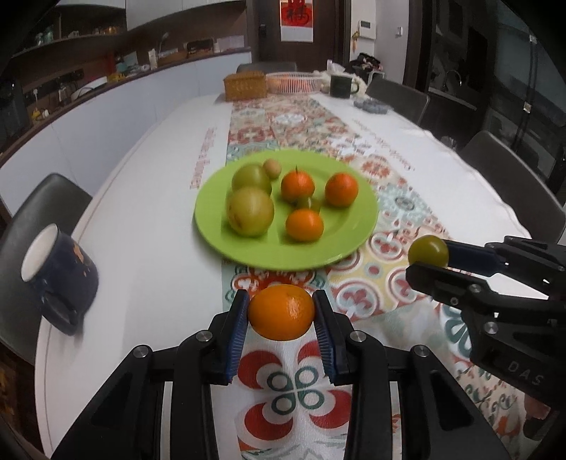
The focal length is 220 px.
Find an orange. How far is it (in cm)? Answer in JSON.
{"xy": [281, 311], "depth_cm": 10.1}
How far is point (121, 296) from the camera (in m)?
0.19
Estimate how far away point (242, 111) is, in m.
0.57
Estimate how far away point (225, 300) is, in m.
0.19
